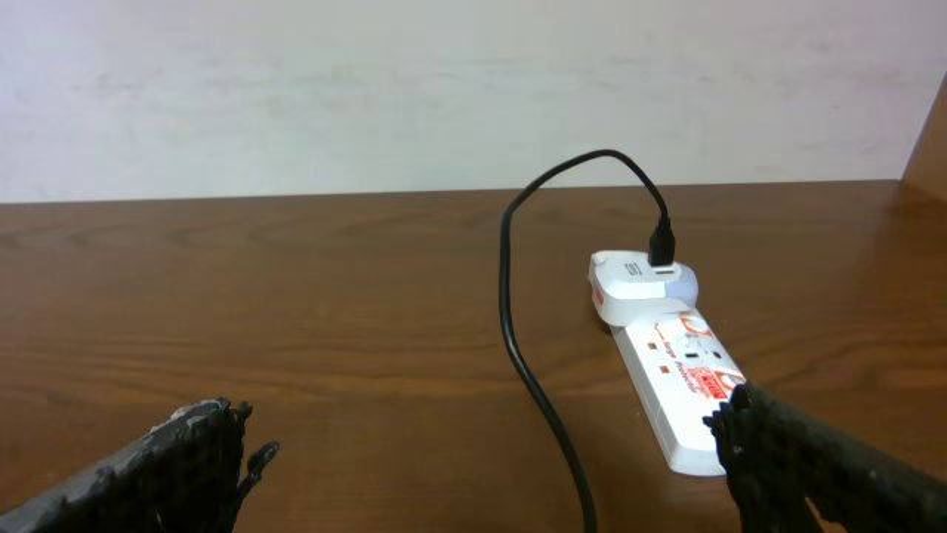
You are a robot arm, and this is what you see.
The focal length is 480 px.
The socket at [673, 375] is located 25.4 centimetres from the end effector's fingertips.
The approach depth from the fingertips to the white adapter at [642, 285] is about 23.1 centimetres.
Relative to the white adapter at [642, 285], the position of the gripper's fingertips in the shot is lower.
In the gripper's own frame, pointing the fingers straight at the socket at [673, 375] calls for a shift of 13.1 centimetres to the right and 12.2 centimetres down.
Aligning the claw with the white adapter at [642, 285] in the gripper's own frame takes 12.1 centimetres to the right and 8.3 centimetres down.
